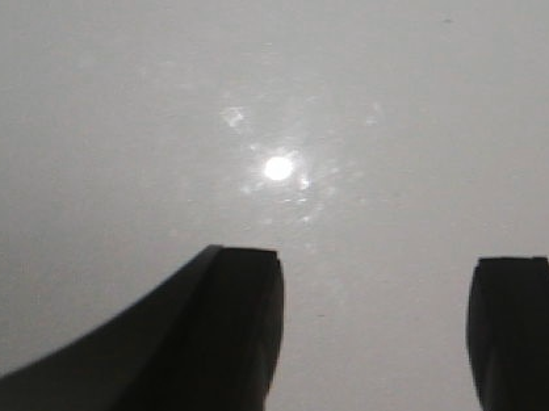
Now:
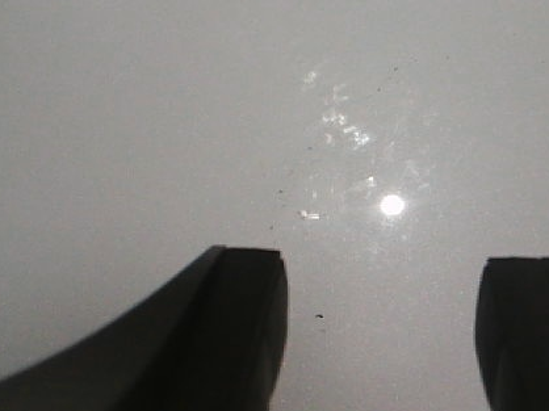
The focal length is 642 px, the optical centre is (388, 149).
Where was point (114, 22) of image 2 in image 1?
out of view
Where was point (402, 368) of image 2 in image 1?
out of view
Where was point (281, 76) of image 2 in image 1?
hidden
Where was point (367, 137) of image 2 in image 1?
out of view
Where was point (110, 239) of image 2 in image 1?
out of view
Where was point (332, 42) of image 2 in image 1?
hidden
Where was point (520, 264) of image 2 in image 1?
on the gripper
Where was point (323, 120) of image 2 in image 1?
hidden
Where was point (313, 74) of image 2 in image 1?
hidden
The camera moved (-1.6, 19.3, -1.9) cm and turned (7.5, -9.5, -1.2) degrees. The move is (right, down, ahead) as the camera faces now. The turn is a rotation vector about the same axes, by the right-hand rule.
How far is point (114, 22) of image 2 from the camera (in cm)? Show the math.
Same point in image 1: out of view, so can't triangulate
Estimated depth ≈ 41.9 cm
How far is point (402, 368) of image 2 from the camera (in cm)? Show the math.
Same point in image 1: out of view, so can't triangulate
Estimated depth ≈ 27.0 cm
